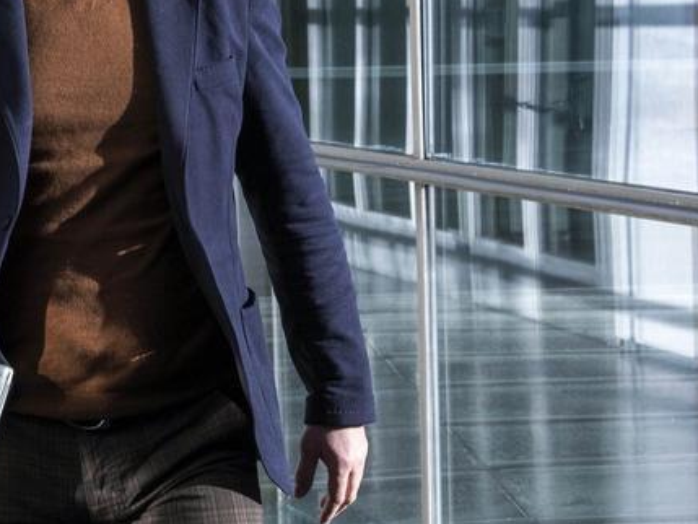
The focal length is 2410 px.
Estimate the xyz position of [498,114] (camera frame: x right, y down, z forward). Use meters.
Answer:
(0.31, -0.30, 4.99)

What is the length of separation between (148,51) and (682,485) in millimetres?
1568

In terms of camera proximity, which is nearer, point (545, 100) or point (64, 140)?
point (64, 140)

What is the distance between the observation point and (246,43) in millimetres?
3231

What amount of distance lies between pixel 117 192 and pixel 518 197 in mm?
1875

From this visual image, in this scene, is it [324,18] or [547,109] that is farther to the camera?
[324,18]

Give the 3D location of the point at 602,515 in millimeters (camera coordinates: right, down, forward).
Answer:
(481, 480, 4642)

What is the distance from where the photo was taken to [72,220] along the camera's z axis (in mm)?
3070

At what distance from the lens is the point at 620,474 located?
454cm

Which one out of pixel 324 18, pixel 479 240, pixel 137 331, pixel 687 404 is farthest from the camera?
pixel 324 18

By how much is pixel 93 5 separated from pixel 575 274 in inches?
68.4

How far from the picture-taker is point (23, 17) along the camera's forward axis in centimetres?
308

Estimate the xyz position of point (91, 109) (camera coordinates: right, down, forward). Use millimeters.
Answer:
(-331, -196, 3090)

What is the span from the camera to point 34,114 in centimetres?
305

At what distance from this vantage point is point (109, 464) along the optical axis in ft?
10.1

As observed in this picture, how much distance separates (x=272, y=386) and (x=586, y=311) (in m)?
1.50

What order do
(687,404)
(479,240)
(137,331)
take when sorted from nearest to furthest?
(137,331) < (687,404) < (479,240)

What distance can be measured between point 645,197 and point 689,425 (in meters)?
0.41

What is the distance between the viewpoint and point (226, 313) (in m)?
3.06

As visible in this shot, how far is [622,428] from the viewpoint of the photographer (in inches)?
178

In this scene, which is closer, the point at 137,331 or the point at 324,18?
the point at 137,331

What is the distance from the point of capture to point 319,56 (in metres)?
6.15

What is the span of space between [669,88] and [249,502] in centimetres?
137
